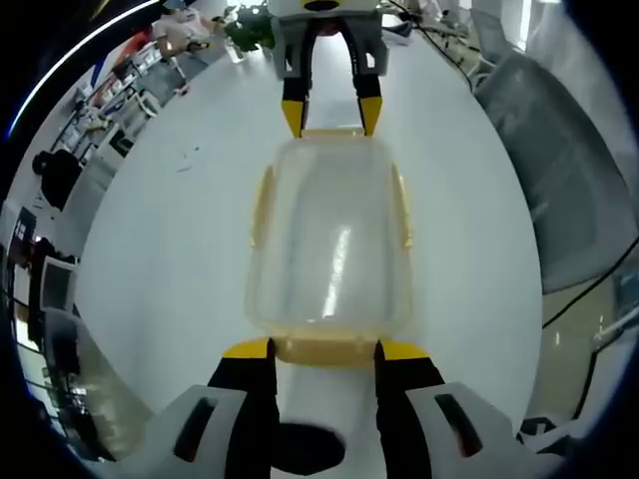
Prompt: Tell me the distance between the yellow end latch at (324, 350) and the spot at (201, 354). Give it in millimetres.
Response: About 190 mm

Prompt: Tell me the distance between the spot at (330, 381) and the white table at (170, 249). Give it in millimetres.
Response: About 291 mm

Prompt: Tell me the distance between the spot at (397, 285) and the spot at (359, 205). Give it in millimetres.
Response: About 89 mm

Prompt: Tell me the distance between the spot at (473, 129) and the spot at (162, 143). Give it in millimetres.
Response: About 762 mm

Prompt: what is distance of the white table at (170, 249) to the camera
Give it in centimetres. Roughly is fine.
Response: About 27 cm

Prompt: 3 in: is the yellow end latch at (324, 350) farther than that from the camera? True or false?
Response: True

